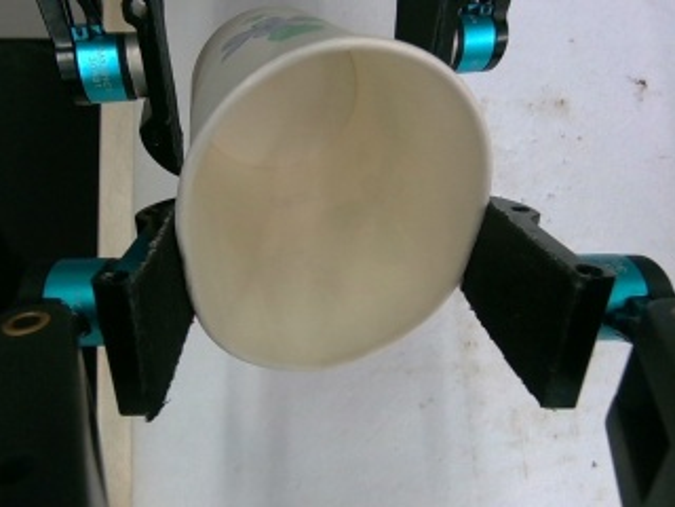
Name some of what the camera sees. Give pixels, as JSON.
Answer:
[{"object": "cup", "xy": [328, 212]}]

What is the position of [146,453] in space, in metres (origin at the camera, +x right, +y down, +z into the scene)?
(-0.076, 0.079, 0.175)

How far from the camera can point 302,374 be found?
0.193 m

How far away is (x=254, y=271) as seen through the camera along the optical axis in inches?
4.11

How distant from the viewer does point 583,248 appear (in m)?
0.232

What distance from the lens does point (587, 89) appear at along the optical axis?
0.249m

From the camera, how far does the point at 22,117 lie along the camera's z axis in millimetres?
285

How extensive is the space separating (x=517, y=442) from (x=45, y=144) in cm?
32.5

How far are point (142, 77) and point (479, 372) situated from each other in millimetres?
179

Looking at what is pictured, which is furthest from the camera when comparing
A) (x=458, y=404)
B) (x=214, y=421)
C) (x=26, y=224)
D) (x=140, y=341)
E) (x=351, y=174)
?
(x=26, y=224)

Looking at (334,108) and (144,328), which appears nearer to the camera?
(144,328)

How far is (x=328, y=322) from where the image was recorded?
104 millimetres

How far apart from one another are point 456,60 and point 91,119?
10.65 inches

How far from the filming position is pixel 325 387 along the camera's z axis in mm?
194

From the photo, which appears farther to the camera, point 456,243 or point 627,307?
point 456,243

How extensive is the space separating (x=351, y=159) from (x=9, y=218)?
0.260 m

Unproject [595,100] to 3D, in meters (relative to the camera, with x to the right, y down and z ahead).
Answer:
(0.133, -0.079, 0.249)

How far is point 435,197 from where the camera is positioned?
0.338ft
